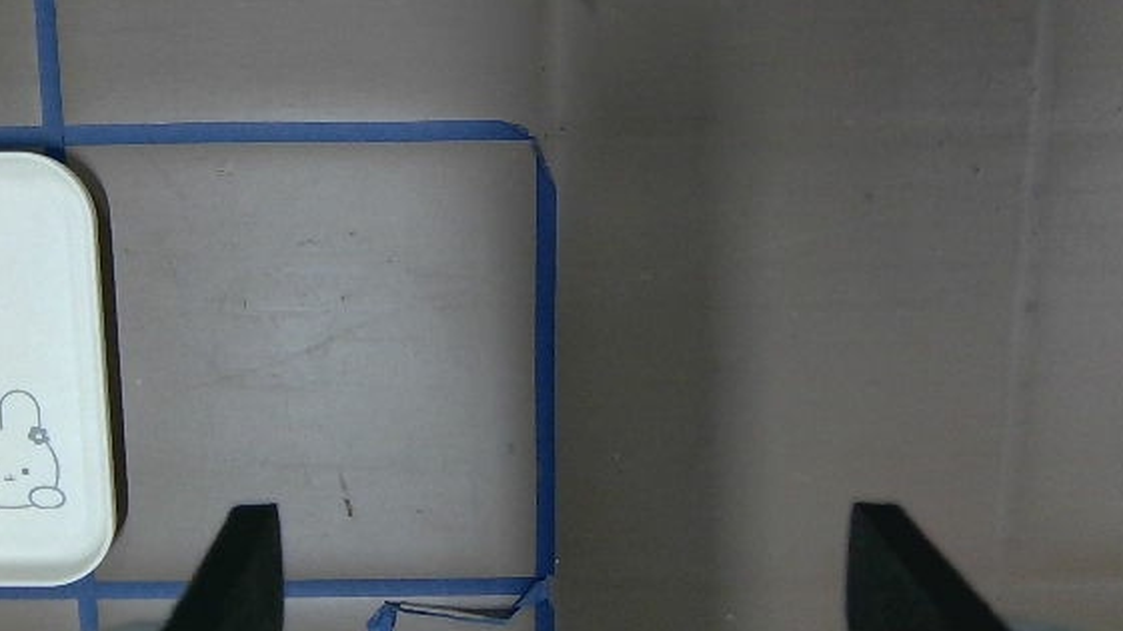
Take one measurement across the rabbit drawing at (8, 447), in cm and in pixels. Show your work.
Physical size ≈ 6.1 cm
Edge pixels: (8, 391), (8, 505)
Apparent size = 505 - 391 = 114 px
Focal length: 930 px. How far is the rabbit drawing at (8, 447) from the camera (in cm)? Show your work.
Depth = focal length * physical size / apparent size = 930 * 6.1 / 114 = 49.8 cm
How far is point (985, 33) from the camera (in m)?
0.451
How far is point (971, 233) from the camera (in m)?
0.464
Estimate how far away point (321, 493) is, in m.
0.481
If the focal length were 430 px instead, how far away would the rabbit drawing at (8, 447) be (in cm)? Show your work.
Depth = focal length * physical size / apparent size = 430 * 6.1 / 114 = 23.0 cm
